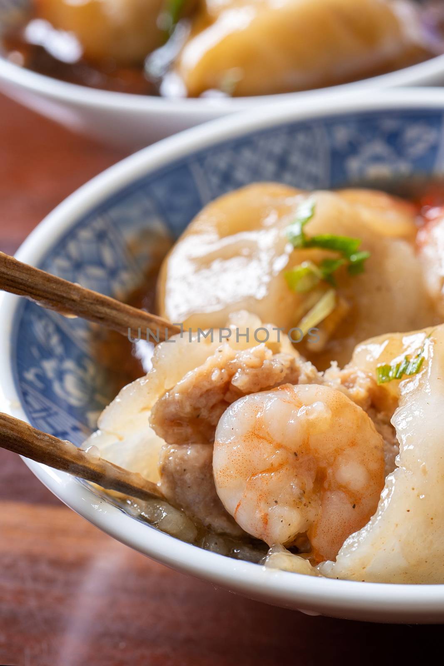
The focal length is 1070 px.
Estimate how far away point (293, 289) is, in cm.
25.1
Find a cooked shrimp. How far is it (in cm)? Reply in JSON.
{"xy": [299, 467], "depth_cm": 20.3}
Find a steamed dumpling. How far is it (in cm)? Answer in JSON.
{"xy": [264, 257], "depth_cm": 25.7}
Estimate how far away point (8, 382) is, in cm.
22.5
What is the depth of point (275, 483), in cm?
20.1
